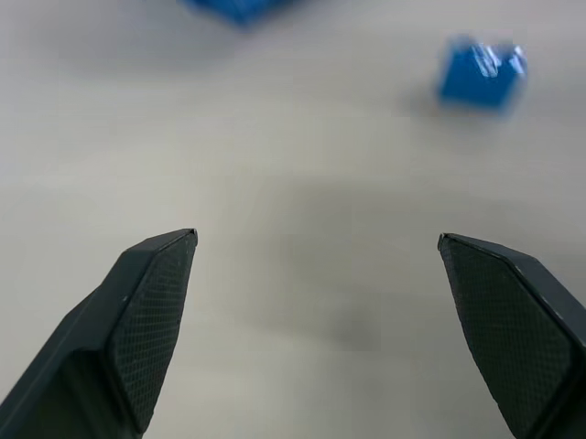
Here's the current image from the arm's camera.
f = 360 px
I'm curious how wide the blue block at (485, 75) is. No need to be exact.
about 3 centimeters
